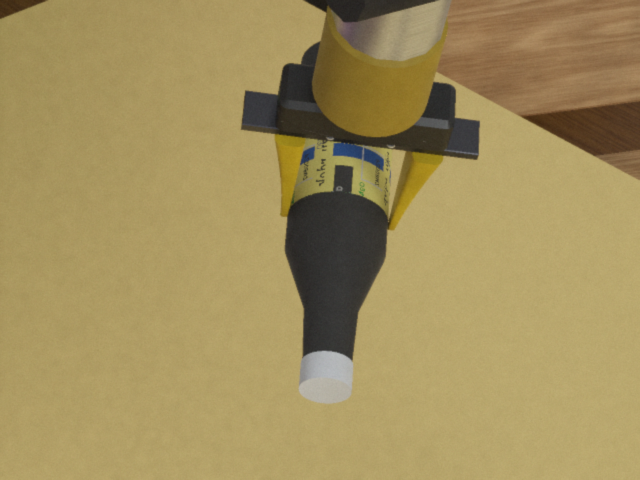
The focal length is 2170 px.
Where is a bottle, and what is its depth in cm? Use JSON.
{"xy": [335, 252], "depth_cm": 124.6}
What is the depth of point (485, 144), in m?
1.738
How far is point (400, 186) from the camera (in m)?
1.245
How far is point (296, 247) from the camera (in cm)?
125.8
